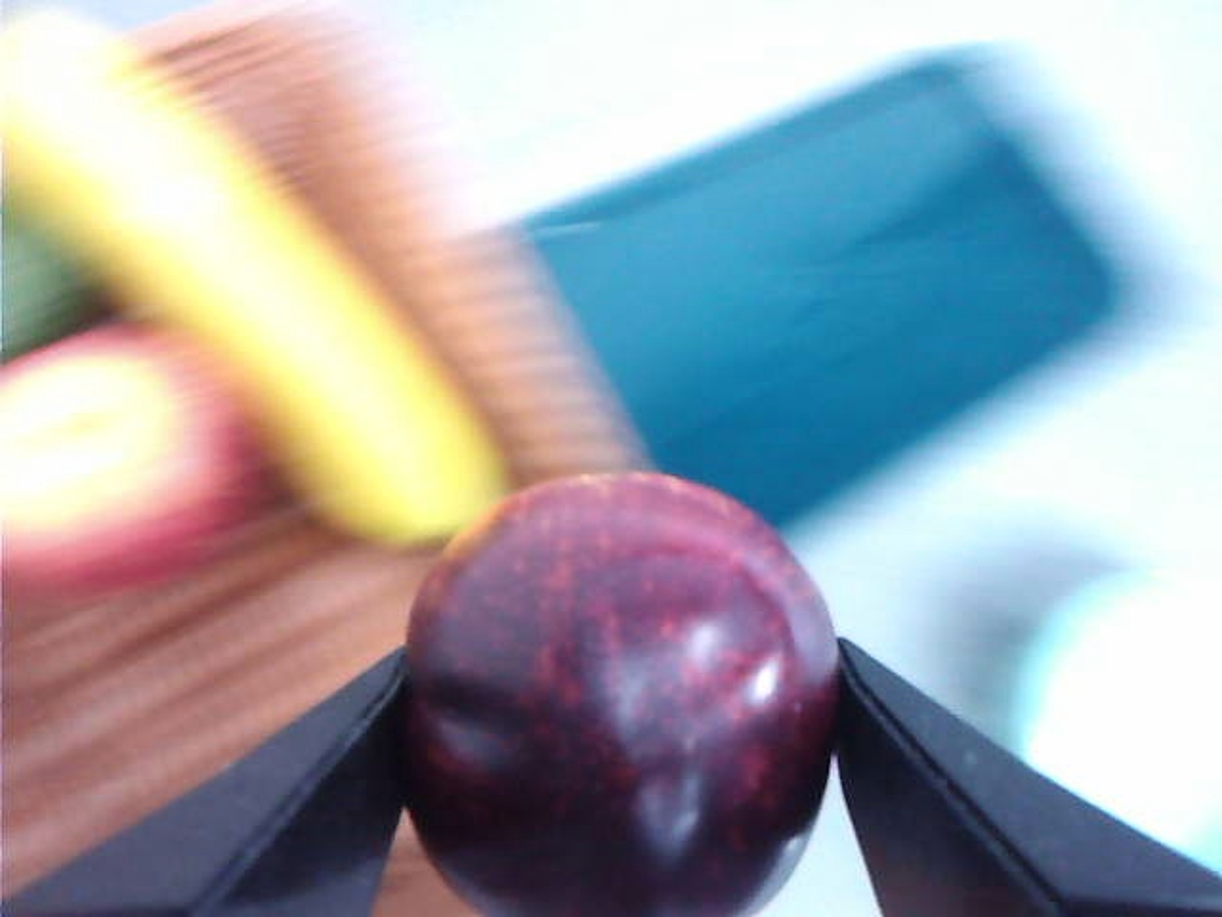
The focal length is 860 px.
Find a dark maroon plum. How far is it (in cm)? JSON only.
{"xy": [617, 715], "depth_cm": 9.4}
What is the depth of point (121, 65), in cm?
26.2
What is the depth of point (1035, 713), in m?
0.321
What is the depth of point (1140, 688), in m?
0.331
